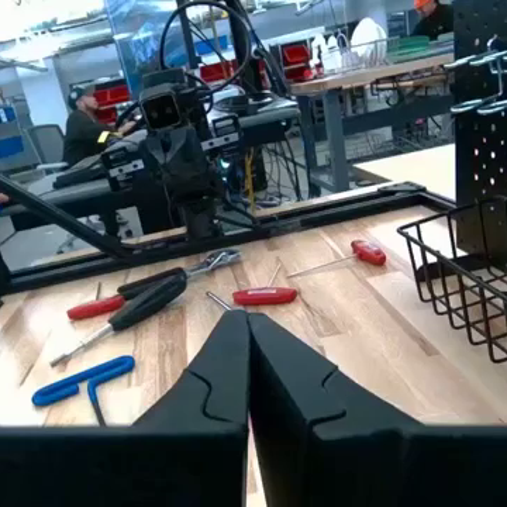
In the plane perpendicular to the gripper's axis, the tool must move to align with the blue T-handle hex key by eleven centimetres to the left and twenty-one centimetres down.
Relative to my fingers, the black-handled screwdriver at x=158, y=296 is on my left.
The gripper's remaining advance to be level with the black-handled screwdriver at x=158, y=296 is forty centimetres.
